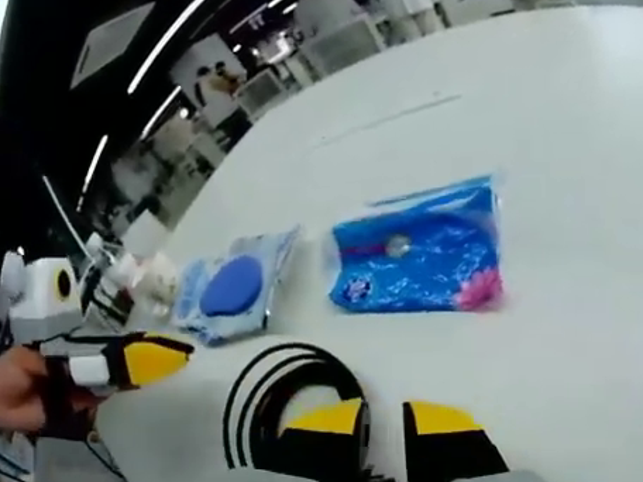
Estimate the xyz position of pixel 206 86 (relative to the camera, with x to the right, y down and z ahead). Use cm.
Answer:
(-134.2, -169.3, 282.5)

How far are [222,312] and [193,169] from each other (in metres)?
4.661

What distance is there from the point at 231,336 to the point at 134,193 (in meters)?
5.066

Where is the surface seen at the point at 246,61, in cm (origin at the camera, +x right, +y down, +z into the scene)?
(-90.3, -193.5, 275.4)

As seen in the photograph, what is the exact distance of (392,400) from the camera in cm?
14.9

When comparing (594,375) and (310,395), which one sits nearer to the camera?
(594,375)

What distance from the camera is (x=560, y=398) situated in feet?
0.302

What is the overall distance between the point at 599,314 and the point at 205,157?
454.4 centimetres

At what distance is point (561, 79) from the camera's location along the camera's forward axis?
0.786ft

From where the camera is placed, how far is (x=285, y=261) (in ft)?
0.889

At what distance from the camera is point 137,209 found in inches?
168.14

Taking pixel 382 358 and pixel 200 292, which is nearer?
pixel 382 358

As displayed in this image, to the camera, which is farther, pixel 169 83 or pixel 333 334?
pixel 169 83

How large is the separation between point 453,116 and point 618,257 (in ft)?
0.848

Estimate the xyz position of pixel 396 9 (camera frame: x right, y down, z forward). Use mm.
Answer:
(526, -2021, 1941)

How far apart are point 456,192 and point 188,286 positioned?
13.69 inches

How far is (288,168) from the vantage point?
49.3 cm

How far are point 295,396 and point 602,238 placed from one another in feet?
0.765

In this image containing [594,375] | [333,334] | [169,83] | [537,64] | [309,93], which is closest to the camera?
[594,375]

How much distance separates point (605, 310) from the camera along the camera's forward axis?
9.9 cm

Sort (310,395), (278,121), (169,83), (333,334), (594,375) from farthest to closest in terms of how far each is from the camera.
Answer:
(169,83), (278,121), (333,334), (310,395), (594,375)

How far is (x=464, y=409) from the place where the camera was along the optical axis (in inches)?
4.77

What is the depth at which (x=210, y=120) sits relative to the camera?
10.070 ft
